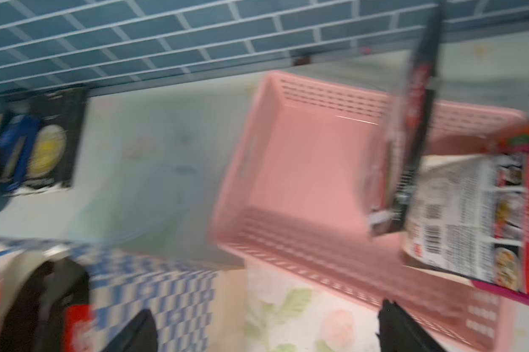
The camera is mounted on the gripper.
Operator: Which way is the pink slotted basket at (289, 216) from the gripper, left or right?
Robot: right
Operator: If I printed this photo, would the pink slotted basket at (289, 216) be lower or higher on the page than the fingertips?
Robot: higher
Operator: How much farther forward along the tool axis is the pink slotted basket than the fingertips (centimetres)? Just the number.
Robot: 29.8
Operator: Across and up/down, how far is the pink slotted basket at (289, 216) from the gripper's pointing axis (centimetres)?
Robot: right by 4.2, then down by 19.0
